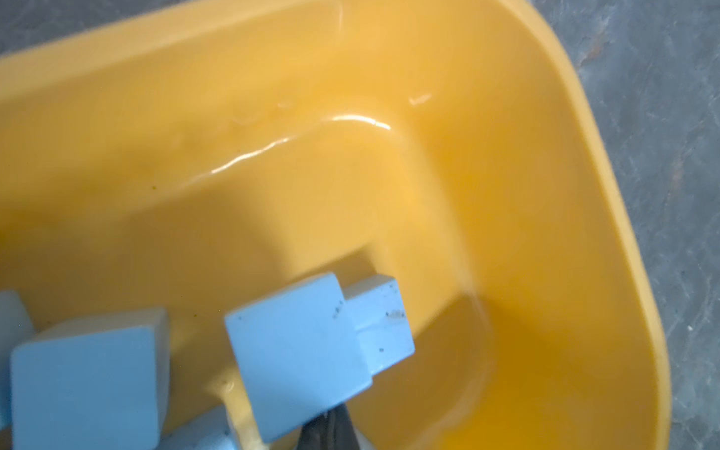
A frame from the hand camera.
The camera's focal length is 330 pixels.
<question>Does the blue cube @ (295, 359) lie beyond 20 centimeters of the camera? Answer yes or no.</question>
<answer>no</answer>
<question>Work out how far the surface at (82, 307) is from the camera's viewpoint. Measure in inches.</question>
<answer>3.8 inches</answer>
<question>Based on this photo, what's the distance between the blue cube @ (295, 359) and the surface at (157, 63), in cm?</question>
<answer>6.8 centimeters</answer>
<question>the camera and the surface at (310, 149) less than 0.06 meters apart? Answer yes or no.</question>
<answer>no</answer>
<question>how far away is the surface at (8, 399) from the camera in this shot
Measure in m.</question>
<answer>0.071 meters</answer>
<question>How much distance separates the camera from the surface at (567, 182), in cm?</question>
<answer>11.0 centimeters</answer>
